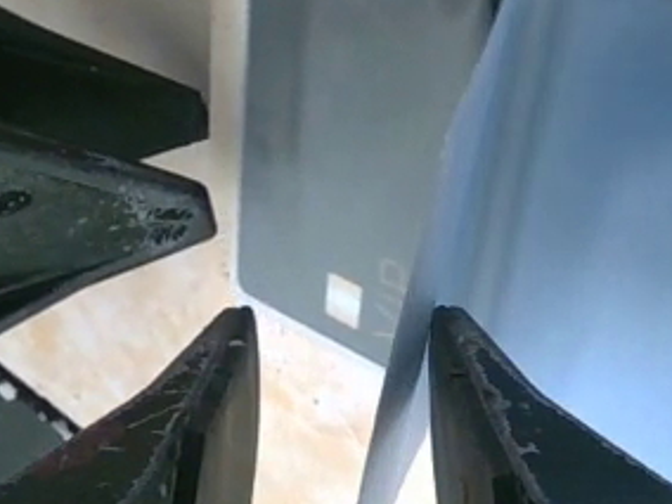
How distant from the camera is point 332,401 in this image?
9.47 inches

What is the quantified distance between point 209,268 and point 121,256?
0.175ft

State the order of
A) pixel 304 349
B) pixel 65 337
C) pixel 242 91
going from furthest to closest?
pixel 65 337, pixel 304 349, pixel 242 91

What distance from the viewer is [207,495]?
100 millimetres

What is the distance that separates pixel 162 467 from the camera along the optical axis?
89mm

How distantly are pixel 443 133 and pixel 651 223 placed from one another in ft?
0.13

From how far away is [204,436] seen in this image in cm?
9.8

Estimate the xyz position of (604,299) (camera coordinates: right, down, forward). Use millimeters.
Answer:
(45, 8, 172)

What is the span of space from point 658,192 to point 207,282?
12.9cm

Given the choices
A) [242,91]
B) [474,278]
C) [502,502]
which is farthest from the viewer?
[242,91]

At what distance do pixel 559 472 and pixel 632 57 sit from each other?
0.282ft

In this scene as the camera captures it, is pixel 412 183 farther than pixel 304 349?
No

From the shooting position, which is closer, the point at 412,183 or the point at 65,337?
the point at 412,183

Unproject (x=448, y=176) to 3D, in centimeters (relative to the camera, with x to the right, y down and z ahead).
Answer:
(1.9, -1.3, 17.3)

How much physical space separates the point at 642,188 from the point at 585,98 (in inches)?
0.66

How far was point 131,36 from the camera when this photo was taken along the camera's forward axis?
239mm

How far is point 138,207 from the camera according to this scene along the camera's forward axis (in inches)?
7.64

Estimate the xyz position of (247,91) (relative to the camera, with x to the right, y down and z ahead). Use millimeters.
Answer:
(-18, -34, 213)

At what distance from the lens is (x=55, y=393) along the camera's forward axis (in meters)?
0.34

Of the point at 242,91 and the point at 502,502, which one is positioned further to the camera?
the point at 242,91

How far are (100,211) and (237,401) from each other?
0.08 meters

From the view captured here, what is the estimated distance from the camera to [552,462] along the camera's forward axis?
0.09 m

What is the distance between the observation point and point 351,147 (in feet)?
0.65
